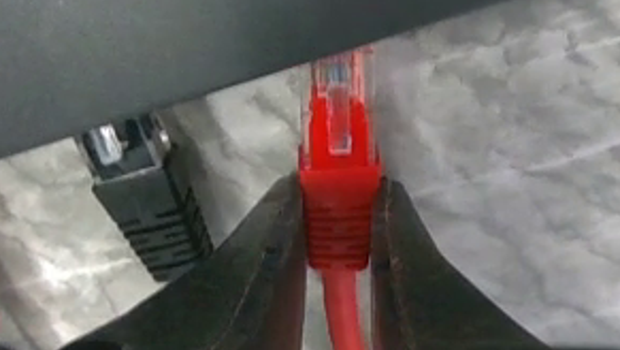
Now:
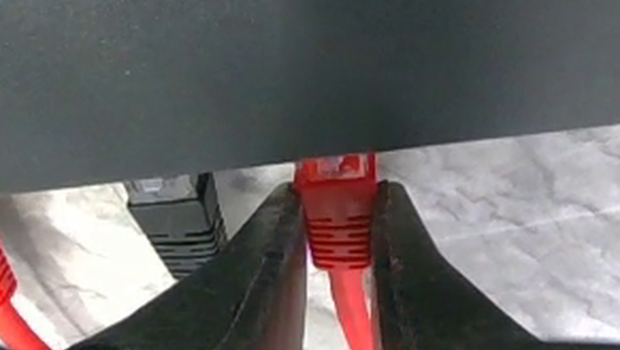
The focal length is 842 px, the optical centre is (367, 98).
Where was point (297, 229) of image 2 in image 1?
on the gripper
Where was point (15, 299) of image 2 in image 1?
out of view
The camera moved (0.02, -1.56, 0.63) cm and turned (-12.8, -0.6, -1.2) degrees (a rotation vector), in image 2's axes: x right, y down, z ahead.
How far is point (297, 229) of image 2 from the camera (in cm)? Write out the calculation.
Same point in image 1: it moves with the camera, so can't triangulate
Depth by eye ≈ 12.5 cm
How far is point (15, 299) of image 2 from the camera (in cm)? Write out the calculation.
Same point in image 1: out of view, so can't triangulate
Depth by eye ≈ 17.6 cm
